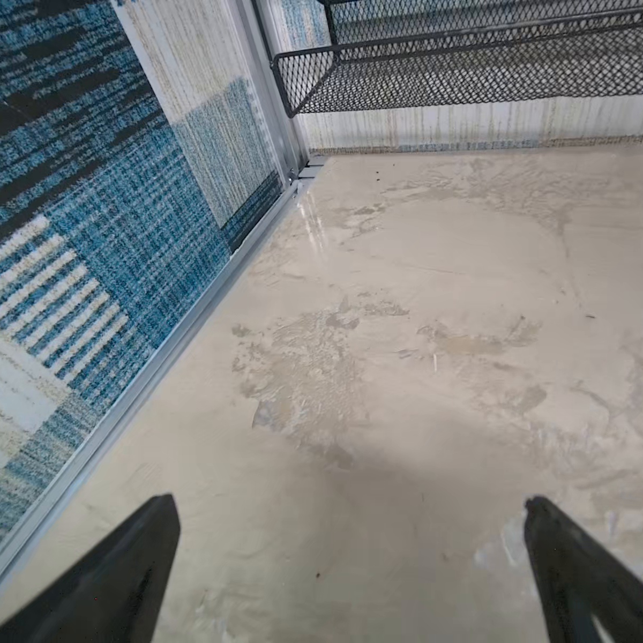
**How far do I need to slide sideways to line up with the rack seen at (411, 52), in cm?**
Laterally, the rack seen at (411, 52) lies away from the gripper tips by 6.6 cm right.

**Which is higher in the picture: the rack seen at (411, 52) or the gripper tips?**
In the picture, the rack seen at (411, 52) appears higher than the gripper tips.

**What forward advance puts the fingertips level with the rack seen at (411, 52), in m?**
The rack seen at (411, 52) lies ahead of the gripper tips, along the gripper axis, by 0.338 m.

